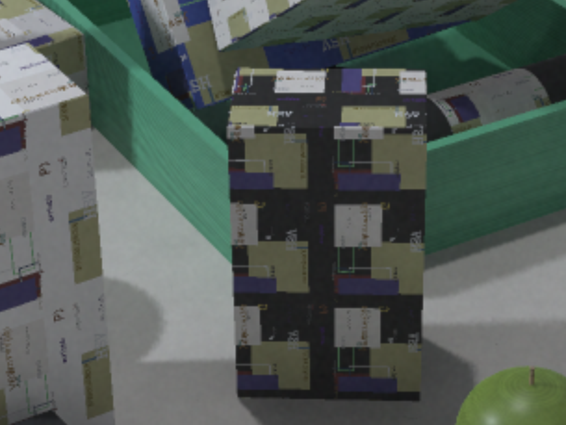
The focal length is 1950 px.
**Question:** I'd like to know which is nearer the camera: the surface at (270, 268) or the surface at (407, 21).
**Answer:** the surface at (270, 268)

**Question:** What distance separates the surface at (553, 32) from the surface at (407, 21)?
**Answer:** 0.11 m

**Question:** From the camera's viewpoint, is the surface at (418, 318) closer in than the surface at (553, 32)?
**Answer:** yes

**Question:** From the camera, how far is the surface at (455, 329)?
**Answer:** 1.14 m

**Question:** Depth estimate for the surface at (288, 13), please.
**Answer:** 1.20 m

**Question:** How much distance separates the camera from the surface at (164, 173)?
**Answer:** 1.26 m

